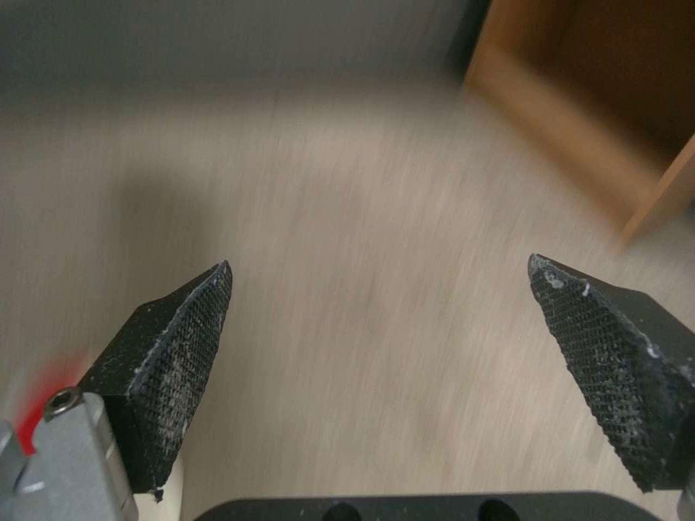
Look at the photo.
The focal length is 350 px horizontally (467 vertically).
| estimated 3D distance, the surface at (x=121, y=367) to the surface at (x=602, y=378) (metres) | 0.12 |
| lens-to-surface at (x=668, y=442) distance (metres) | 0.07 |
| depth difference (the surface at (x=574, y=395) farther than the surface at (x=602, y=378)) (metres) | 0.25 |
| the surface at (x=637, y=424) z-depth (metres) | 0.08 |
